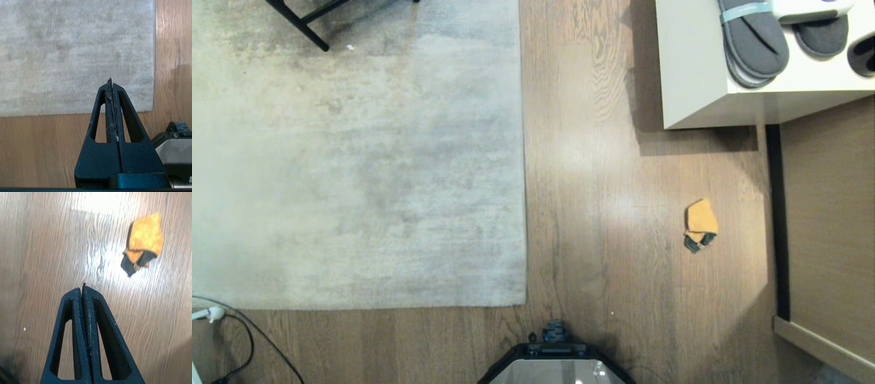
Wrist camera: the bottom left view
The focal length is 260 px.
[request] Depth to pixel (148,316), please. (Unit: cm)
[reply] Relative to the camera, pixel (148,316) sits at a depth of 85.4 cm.
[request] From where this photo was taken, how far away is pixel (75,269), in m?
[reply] Pixel (75,269) appears at a camera distance of 0.813 m.
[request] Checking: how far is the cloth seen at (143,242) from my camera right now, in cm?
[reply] The cloth seen at (143,242) has a depth from the camera of 79.7 cm.
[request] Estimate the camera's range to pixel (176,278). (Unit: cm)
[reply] From the viewpoint of this photo, pixel (176,278) is 85.2 cm away.
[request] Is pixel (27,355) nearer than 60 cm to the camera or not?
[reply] No
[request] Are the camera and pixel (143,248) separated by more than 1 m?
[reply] No
